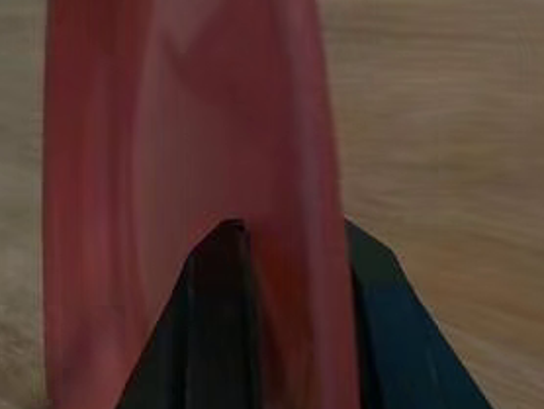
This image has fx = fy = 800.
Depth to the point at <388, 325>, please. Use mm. 81 mm.
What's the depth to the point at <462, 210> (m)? 0.223 m.
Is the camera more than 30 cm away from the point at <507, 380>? No.
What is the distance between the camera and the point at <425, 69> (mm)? 268 mm.
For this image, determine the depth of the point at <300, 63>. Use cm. 6.3 cm.
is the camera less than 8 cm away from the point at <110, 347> No.
